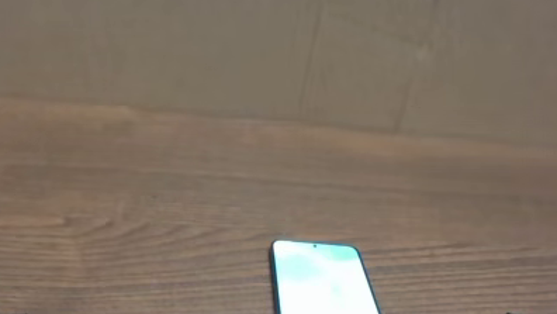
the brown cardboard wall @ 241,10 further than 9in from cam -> yes
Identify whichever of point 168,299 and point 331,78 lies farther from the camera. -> point 331,78
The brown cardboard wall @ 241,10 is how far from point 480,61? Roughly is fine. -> 13in
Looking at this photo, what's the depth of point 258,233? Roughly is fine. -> 16in
